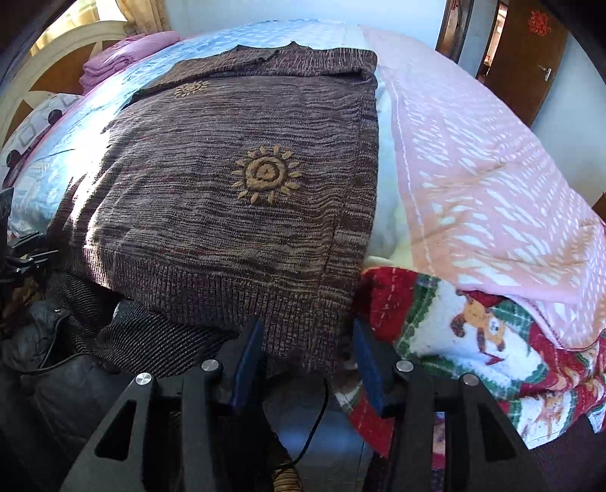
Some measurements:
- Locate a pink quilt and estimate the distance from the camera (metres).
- (473, 158), 0.181 m
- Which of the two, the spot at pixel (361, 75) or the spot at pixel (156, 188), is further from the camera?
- The spot at pixel (361, 75)
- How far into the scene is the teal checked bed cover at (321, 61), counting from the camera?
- I can't find the teal checked bed cover in this picture.
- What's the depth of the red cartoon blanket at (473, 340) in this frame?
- About 0.079 m
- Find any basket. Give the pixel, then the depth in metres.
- No basket in view, so I can't say.
